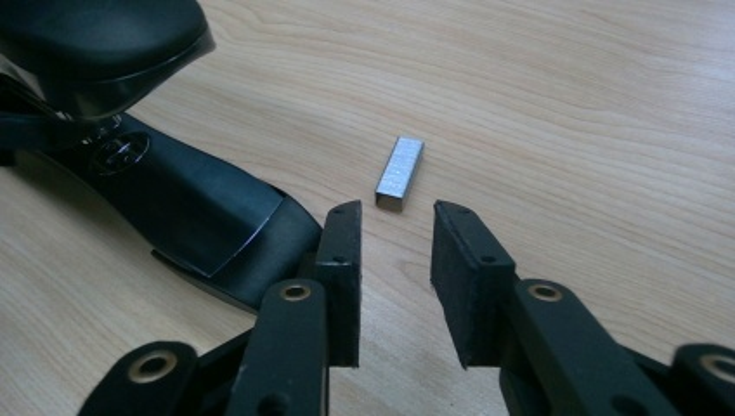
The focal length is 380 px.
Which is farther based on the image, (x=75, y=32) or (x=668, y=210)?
(x=668, y=210)

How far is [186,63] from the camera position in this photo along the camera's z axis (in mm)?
76

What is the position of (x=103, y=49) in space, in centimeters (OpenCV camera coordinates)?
(-4.9, -3.0, 7.0)

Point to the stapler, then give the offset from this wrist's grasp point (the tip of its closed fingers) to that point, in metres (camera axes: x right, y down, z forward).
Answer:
(198, 215), offset (-0.077, -0.003, 0.040)

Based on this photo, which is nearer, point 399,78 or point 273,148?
point 273,148

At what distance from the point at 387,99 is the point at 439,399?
0.494 ft

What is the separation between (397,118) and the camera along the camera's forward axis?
20.0 centimetres

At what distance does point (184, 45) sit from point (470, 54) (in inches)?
7.66

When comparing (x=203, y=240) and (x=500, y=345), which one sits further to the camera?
(x=203, y=240)

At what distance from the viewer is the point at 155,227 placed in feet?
0.494

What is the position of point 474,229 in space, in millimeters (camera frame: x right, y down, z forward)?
(24, 5, 85)

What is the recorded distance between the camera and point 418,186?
0.569ft

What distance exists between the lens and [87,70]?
0.071m

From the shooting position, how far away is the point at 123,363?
5.5cm

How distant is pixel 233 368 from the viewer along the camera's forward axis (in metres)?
0.064

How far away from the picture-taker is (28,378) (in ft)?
0.435

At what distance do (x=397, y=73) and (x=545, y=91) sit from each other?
0.272 feet

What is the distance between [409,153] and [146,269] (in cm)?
12.3
